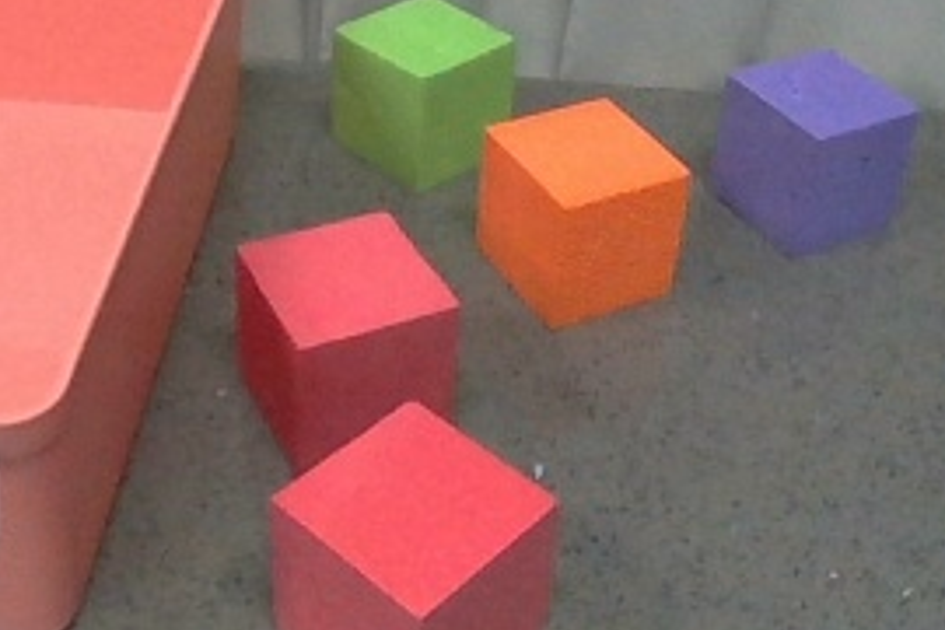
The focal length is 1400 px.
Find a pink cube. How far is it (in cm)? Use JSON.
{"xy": [418, 544], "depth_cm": 38.5}
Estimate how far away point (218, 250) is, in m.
0.590
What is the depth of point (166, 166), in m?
0.483
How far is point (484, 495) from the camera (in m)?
0.401
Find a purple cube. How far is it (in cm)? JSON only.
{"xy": [813, 134], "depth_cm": 58.0}
